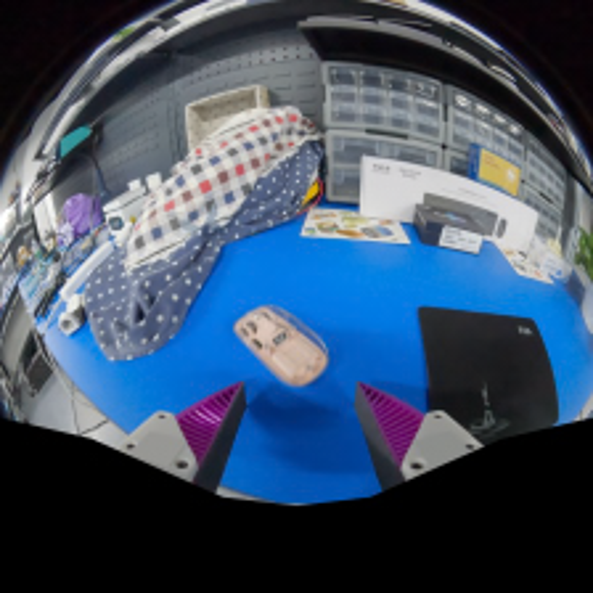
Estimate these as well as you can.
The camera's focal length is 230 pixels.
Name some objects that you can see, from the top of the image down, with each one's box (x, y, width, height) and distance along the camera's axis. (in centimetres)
- checkered cloth: [124, 106, 196, 164]; 34.4 cm
- clear plastic drawer cabinet: [326, 130, 116, 74]; 45.1 cm
- blue polka dot cloth: [85, 140, 238, 220]; 26.0 cm
- clear plastic drawer cabinet: [445, 148, 24, 29]; 38.3 cm
- white cardboard box: [360, 156, 177, 95]; 43.2 cm
- small black box: [413, 204, 71, 50]; 37.1 cm
- beige computer mouse: [233, 307, 95, 80]; 22.7 cm

